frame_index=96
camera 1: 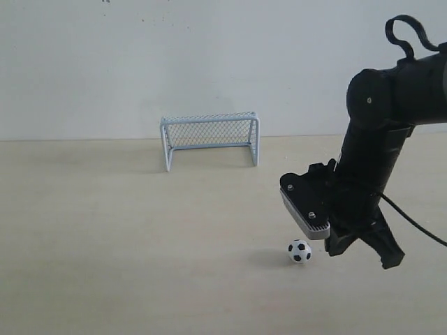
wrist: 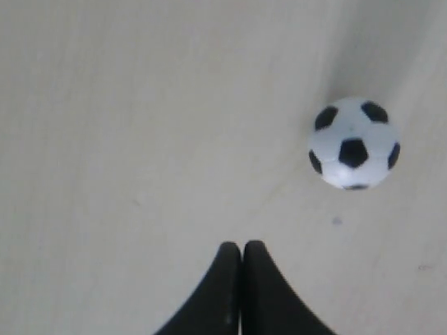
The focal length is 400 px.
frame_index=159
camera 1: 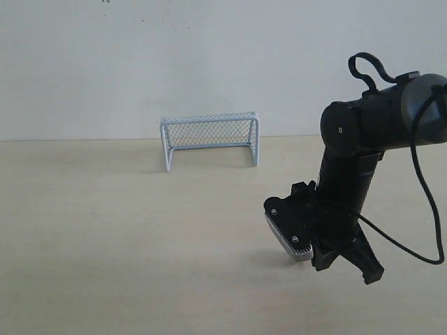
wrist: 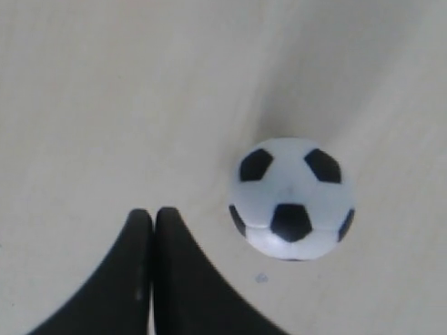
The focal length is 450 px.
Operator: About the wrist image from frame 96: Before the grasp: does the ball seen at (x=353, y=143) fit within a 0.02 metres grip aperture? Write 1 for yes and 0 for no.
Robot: 0
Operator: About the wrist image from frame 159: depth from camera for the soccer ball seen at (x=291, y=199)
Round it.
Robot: Somewhere near 0.11 metres.
